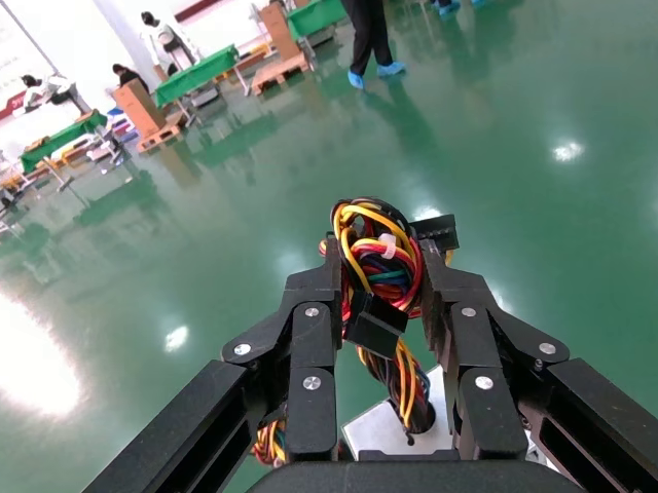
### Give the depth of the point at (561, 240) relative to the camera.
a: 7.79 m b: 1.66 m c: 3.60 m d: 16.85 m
b

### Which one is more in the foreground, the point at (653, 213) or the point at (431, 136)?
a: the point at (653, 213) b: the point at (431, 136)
a

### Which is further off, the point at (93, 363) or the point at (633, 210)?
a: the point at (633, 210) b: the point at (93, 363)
b

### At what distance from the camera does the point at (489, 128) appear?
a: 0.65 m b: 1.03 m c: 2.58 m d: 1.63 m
c

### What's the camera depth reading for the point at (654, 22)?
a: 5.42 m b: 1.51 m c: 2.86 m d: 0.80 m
c

